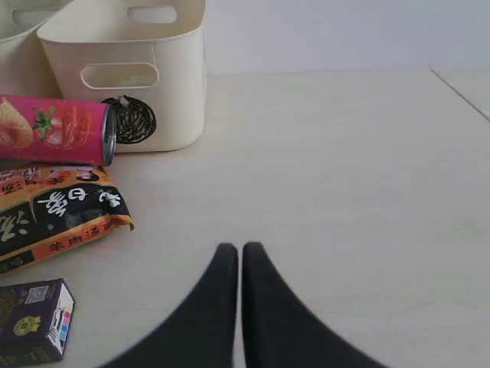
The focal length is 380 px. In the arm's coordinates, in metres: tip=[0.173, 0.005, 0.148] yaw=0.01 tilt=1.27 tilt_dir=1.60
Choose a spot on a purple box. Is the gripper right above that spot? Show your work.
Purple box: at (31, 319)
Where the gripper would land: below the image
Error right in the image: about -0.147 m
Error up in the image: about 0.066 m
Image right, in the arm's axes = (cos(yaw), sin(yaw)) = (cos(0.01), sin(0.01)) = (1.000, 0.010)
Image up, in the arm's axes = (-sin(yaw), cos(yaw)) = (-0.010, 1.000)
Move = error right * image right + error up * image up = -0.147 * (1.000, 0.010) + 0.066 * (-0.010, 1.000) = (-0.148, 0.065) m
Goal = tip + move = (0.173, 0.005) + (-0.148, 0.065) = (0.025, 0.070) m
Distance to move = sqrt((-0.148)^2 + 0.065^2) = 0.162 m
Lined up (within 0.02 m)? 0.162 >= 0.02, so no
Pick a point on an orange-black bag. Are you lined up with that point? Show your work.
Orange-black bag: at (58, 215)
Where the gripper would land: below the image
Error right in the image: about -0.160 m
Error up in the image: about 0.157 m
Image right, in the arm's axes = (cos(yaw), sin(yaw)) = (cos(0.01), sin(0.01)) = (1.000, 0.010)
Image up, in the arm's axes = (-sin(yaw), cos(yaw)) = (-0.010, 1.000)
Move = error right * image right + error up * image up = -0.160 * (1.000, 0.010) + 0.157 * (-0.010, 1.000) = (-0.162, 0.155) m
Goal = tip + move = (0.173, 0.005) + (-0.162, 0.155) = (0.011, 0.160) m
Distance to move = sqrt((-0.162)^2 + 0.155^2) = 0.224 m
Lined up (within 0.02 m)? 0.224 >= 0.02, so no
